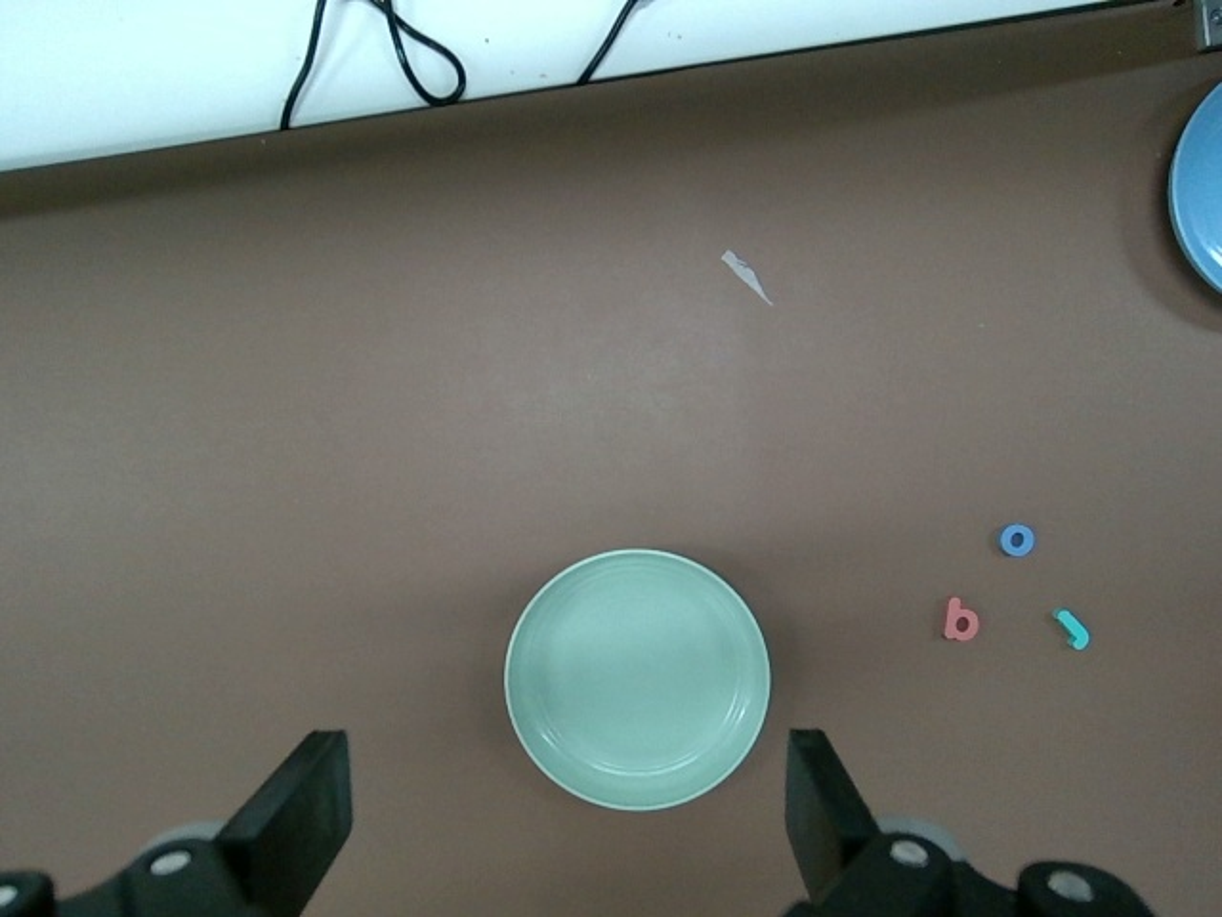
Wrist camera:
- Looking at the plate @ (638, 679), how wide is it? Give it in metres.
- Something like 0.197 m.
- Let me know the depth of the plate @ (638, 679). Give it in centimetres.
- Somewhere near 57.1 cm.
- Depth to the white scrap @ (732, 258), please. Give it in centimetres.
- Its depth is about 56.8 cm.
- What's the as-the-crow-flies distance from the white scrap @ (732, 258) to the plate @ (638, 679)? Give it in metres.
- The distance is about 0.331 m.
